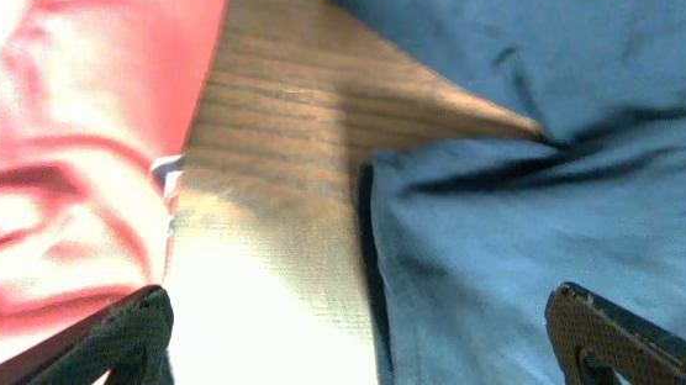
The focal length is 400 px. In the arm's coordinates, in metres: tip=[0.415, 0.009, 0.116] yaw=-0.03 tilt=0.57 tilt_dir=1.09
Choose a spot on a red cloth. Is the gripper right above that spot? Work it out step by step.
Red cloth: pixel (90, 33)
Where the gripper would land: (295, 235)
Gap right in the image ~ -0.094 m
Gap up in the image ~ 0.092 m
Image right, in the arm's axes = (cos(yaw), sin(yaw)) = (cos(-0.03), sin(-0.03)) = (1.000, -0.030)
Image up, in the arm's axes = (-sin(yaw), cos(yaw)) = (0.030, 1.000)
Move = gap right * image right + gap up * image up = -0.094 * (1.000, -0.030) + 0.092 * (0.030, 1.000) = (-0.091, 0.095) m
Goal = tip + move = (0.415, 0.009) + (-0.091, 0.095) = (0.324, 0.104) m
Distance to move = sqrt((-0.091)**2 + 0.095**2) = 0.132 m
Lined up (within 0.02 m)? 0.132 >= 0.02, so no
